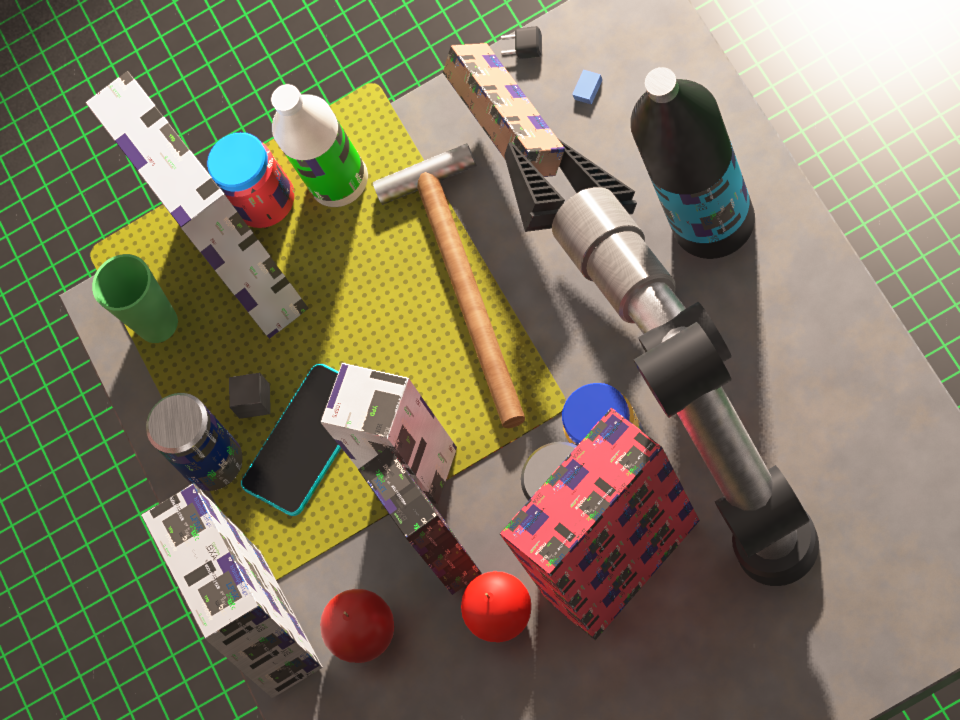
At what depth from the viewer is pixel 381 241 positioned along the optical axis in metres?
2.96

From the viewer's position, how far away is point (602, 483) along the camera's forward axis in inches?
101.16

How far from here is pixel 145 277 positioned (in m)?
2.94

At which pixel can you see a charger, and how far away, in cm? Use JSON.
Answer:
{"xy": [526, 42], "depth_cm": 299.4}

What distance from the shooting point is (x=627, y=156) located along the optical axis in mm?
2936

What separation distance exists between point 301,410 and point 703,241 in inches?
18.07

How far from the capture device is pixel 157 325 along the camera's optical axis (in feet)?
9.66

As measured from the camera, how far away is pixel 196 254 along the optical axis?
3014 mm

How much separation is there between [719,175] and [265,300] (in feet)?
1.66

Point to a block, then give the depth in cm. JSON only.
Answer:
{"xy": [587, 87], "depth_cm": 296.6}

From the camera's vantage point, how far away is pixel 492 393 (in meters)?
2.84

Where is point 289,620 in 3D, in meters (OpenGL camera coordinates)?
(-0.191, -0.261, -2.757)

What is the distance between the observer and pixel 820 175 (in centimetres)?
356.3

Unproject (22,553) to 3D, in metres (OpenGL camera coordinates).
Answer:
(-0.604, -0.255, -3.632)

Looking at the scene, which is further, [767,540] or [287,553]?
[287,553]

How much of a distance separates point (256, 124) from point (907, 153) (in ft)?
2.95

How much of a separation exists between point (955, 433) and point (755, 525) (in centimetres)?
26.1

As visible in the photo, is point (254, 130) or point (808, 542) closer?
point (808, 542)

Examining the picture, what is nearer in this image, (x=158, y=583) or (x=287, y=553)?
(x=287, y=553)
